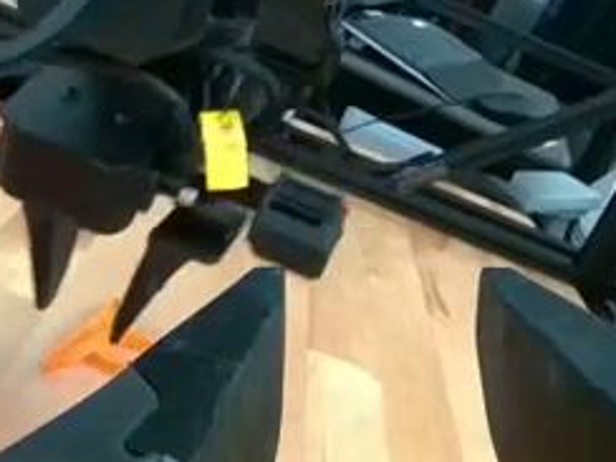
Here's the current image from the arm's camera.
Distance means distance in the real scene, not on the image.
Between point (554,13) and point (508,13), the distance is 20.5 cm.
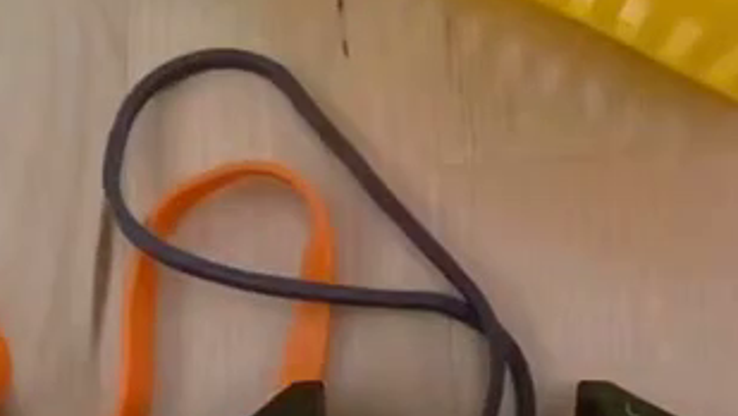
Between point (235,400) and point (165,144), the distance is 4.0 cm.
